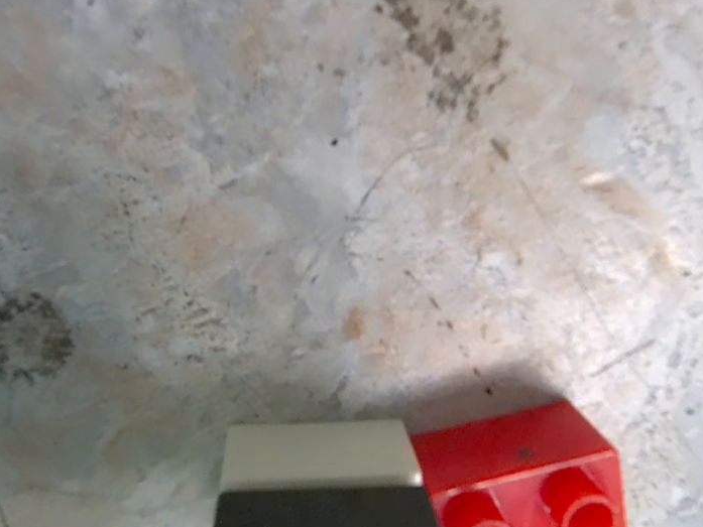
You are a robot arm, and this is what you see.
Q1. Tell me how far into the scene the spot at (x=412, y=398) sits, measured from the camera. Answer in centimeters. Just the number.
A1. 12.4

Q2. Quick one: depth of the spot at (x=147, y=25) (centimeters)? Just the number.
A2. 10.7

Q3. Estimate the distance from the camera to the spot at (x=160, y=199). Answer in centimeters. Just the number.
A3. 11.3

